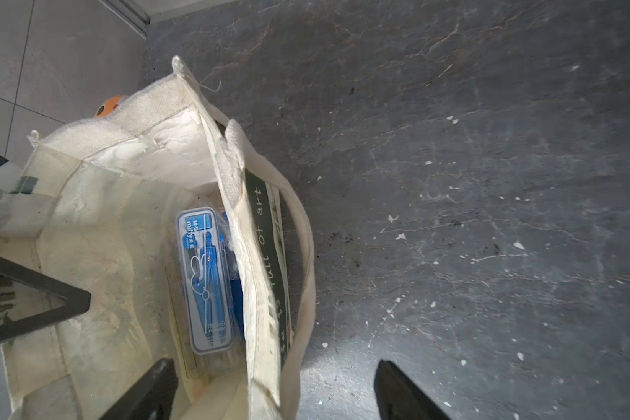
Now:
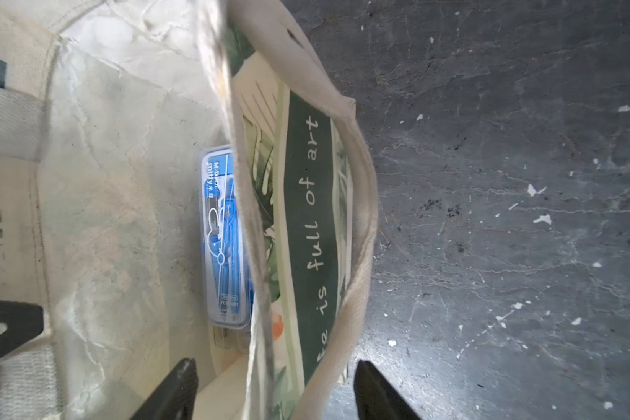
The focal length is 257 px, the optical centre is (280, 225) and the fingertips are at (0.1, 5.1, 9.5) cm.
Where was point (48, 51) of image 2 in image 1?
[71, 169]
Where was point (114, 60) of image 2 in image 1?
[120, 165]
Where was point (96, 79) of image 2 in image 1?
[99, 181]
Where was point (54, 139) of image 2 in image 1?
[54, 220]
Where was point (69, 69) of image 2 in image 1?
[81, 177]
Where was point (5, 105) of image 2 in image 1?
[28, 204]
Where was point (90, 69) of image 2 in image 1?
[97, 175]
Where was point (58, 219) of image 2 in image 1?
[58, 276]
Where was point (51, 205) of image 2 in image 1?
[50, 266]
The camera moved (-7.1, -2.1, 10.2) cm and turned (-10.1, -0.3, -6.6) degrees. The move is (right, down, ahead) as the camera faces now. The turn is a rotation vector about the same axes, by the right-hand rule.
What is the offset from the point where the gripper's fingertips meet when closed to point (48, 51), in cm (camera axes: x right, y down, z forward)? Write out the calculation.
Same point in image 1: (71, 169)
Lens distortion: small, but non-square pixels can throw off triangulation
Depth: about 15.0 cm
Right of the camera: about -13.6 cm
Down from the camera: about -9.5 cm
From the fingertips = (right, down, depth) - fingertips = (-13.6, -9.5, 15.0) - (0.1, 5.1, 9.5) = (-13.7, -14.6, 5.5) cm
Is that point where the fingertips would close? no
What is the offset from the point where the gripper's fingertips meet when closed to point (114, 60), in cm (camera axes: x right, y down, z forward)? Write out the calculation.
Same point in image 1: (120, 165)
Lens distortion: small, but non-square pixels can throw off triangulation
Depth: about 16.8 cm
Right of the camera: about -10.9 cm
Down from the camera: about -10.0 cm
From the fingertips = (right, down, depth) - fingertips = (-10.9, -10.0, 16.8) - (0.1, 5.1, 9.5) = (-11.0, -15.1, 7.3) cm
Is that point where the fingertips would close? no
